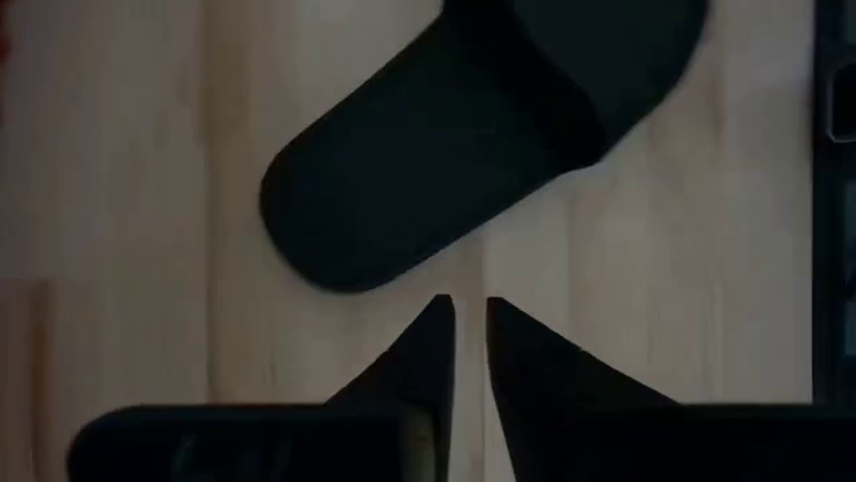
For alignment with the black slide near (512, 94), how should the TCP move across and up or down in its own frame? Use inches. Move the gripper 1.0 inches right and 2.1 inches up.
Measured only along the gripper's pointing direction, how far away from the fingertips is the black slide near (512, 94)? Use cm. Still 10.8 centimetres.
